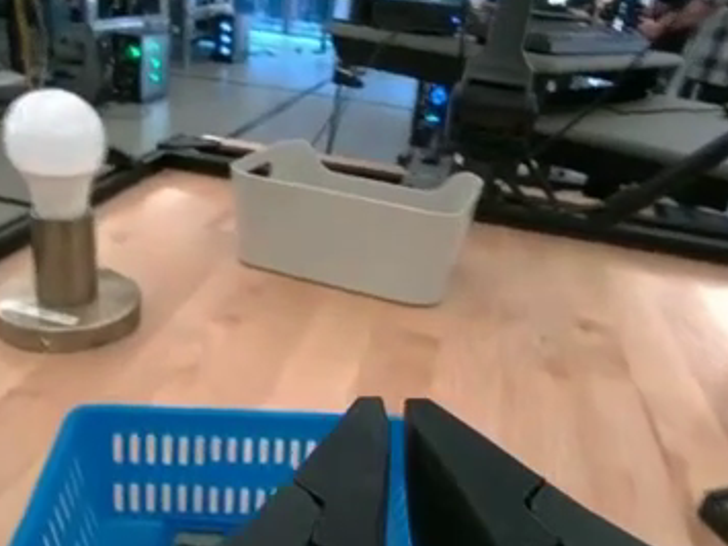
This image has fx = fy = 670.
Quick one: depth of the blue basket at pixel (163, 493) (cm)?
29.2 centimetres
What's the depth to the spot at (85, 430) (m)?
0.274 metres
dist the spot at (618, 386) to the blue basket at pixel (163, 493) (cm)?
32.1 centimetres
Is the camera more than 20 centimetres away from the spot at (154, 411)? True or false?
true
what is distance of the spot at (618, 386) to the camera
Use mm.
468 millimetres
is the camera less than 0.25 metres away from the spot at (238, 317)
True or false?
false
